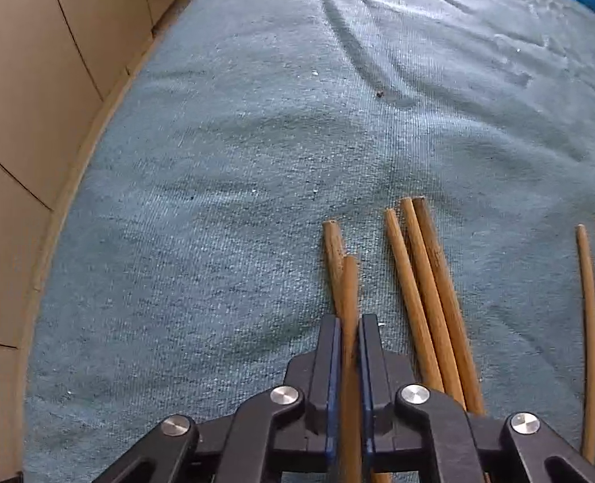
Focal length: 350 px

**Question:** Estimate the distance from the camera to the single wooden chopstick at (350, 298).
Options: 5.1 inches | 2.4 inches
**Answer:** 5.1 inches

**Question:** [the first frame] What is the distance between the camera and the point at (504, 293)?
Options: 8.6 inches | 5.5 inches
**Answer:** 5.5 inches

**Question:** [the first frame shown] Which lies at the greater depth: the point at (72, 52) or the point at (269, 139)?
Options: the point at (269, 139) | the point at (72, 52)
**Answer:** the point at (72, 52)

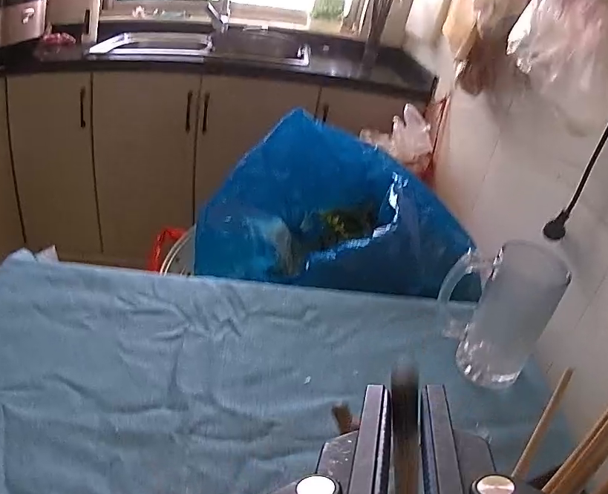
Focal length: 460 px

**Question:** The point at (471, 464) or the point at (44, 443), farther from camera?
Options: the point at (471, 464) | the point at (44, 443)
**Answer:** the point at (44, 443)

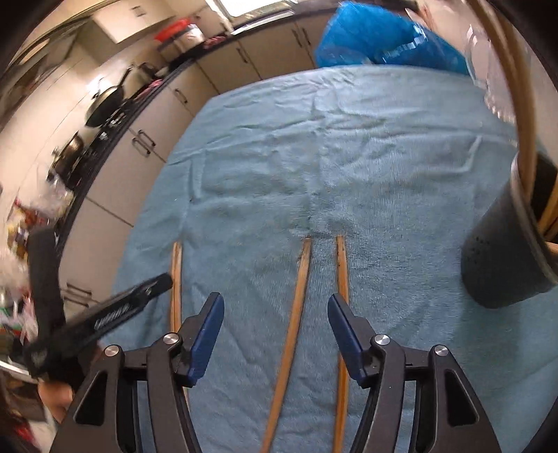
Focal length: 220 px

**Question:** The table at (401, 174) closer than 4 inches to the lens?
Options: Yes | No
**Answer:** No

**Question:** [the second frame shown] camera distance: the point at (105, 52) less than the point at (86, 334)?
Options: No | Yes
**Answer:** No

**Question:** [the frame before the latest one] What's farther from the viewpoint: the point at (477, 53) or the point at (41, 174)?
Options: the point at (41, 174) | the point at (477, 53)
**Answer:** the point at (41, 174)

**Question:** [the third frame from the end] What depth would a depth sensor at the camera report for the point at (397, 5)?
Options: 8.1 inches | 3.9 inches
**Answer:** 8.1 inches

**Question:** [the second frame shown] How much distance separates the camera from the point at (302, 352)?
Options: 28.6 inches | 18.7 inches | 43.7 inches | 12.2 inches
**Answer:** 18.7 inches

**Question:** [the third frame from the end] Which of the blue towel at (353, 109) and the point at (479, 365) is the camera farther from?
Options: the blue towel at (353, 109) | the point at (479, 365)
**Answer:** the blue towel at (353, 109)

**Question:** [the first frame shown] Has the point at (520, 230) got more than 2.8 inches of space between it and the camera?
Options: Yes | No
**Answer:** Yes

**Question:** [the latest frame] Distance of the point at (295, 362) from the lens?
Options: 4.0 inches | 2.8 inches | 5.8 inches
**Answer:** 5.8 inches

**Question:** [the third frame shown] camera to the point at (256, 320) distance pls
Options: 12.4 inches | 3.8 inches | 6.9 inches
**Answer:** 6.9 inches

